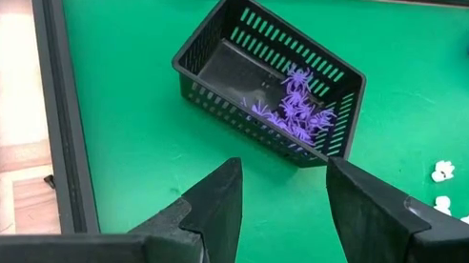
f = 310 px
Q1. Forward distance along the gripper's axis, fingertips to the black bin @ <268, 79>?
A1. Approx. 21.2 centimetres.

